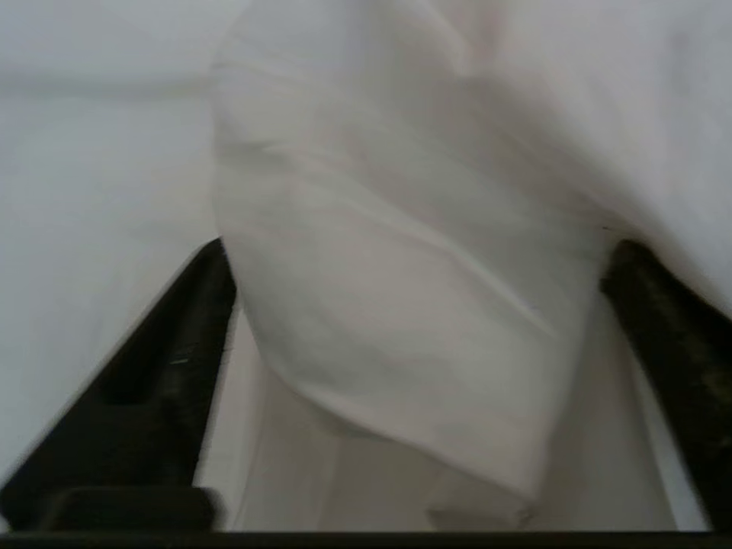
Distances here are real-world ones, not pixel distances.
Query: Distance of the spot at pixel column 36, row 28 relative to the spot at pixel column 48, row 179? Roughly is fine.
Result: 2 in
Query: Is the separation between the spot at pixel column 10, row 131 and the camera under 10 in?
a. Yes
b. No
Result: a
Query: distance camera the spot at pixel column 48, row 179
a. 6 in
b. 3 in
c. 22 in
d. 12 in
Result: a
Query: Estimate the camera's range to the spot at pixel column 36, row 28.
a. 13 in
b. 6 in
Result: b
